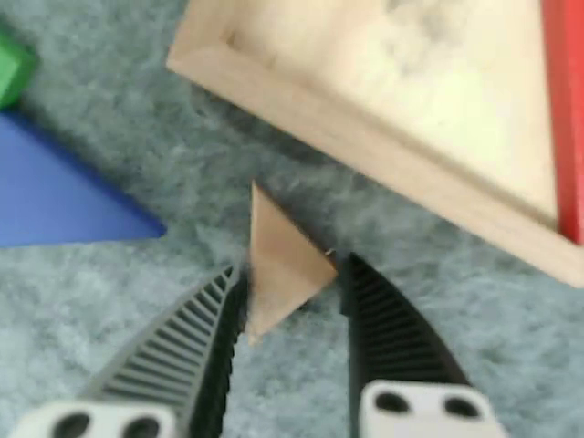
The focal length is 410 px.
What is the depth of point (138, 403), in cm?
7.5
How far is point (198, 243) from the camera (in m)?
0.12
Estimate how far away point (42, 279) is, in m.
0.12
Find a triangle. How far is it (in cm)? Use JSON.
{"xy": [281, 266], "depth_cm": 11.4}
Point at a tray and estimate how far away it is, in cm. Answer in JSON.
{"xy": [391, 168], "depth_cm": 10.2}
